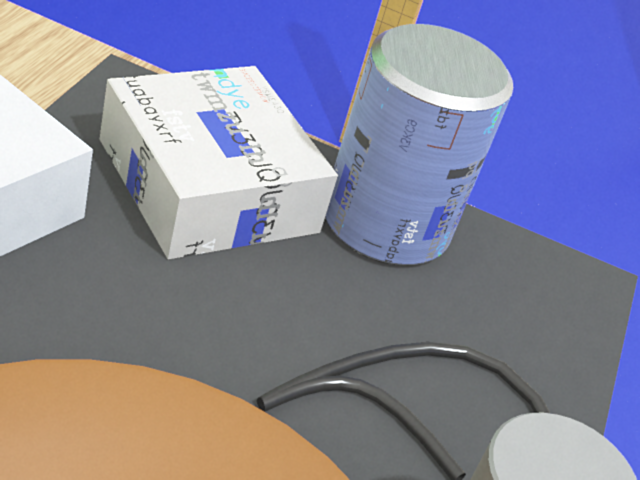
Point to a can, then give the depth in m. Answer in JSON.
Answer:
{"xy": [416, 142], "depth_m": 0.535}

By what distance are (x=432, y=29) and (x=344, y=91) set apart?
5.260 ft

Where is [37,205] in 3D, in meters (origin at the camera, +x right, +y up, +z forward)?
(-0.135, 0.017, 0.525)

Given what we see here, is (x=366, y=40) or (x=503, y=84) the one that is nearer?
(x=503, y=84)

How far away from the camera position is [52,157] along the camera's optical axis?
1.706 ft

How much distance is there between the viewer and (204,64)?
2.11 meters

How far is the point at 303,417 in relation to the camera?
1.627 ft

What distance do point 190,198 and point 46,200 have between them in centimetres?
6.9

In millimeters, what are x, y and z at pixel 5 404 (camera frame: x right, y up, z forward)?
(-127, -66, 443)

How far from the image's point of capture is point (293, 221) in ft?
1.90

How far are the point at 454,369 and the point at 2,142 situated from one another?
244mm

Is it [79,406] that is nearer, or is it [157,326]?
[79,406]

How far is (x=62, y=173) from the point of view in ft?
1.72

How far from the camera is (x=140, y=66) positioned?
677 mm

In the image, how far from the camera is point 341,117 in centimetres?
208.8

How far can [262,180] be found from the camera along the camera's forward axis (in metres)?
0.55

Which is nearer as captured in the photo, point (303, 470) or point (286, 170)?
point (303, 470)
